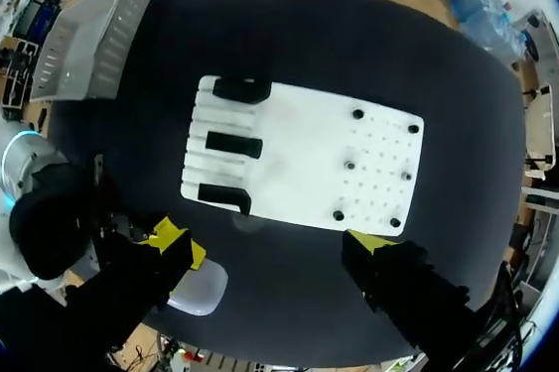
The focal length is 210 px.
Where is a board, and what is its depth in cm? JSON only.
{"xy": [298, 157], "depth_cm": 23.8}
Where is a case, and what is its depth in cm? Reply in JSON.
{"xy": [197, 289], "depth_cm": 9.9}
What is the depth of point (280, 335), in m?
0.256
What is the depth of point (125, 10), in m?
0.207
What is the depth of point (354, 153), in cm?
23.3
